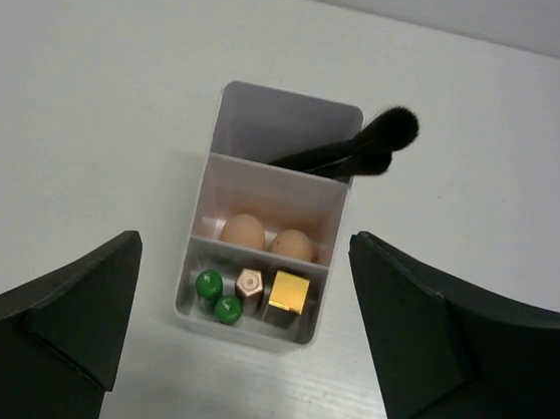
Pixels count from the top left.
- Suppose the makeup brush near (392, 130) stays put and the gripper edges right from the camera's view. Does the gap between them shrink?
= yes
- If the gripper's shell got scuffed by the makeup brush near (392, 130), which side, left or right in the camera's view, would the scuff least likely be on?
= left
